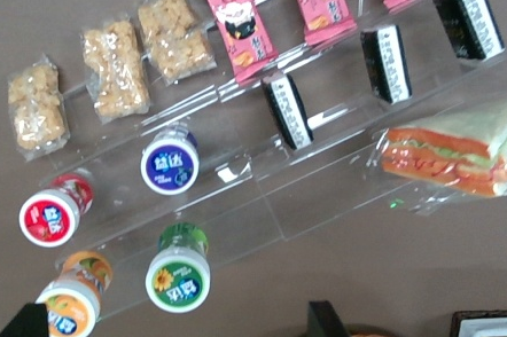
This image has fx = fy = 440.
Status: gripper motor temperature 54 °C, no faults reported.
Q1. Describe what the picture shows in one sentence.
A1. Small snacks, including clear-wrapped crispy bars, pink packets, colorful-lidded bottles and a wrapped sandwich, are arranged on and around clear plastic trays on a brownish-gray surface.

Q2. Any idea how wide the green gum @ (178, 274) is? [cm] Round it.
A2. 5 cm

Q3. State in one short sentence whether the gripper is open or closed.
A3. The gripper is open.

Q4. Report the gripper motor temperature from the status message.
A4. 54 °C

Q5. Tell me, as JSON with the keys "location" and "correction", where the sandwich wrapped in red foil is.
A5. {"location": "right side of the photo", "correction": "The sandwich is in clear plastic wrapping, not red foil."}

